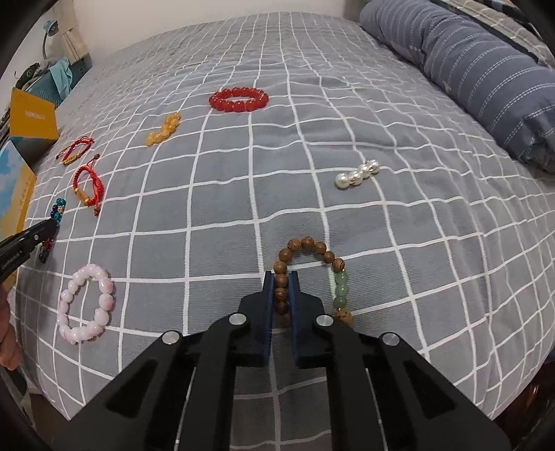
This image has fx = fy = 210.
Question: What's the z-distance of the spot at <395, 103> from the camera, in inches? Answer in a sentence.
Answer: From where the picture was taken, the spot at <395, 103> is about 9.5 in away.

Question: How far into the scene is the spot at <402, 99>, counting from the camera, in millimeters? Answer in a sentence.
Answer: Along the camera's viewing axis, the spot at <402, 99> is 251 mm out.

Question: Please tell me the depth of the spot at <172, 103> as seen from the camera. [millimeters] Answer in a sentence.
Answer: In this image, the depth of the spot at <172, 103> is roughly 248 mm.

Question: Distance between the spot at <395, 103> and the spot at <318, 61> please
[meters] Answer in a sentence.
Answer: Measured in 3D, the distance from the spot at <395, 103> to the spot at <318, 61> is 0.227 m.

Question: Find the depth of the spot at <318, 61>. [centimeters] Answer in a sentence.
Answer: Along the camera's viewing axis, the spot at <318, 61> is 35.6 cm out.

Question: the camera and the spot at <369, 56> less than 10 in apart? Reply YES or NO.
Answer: NO

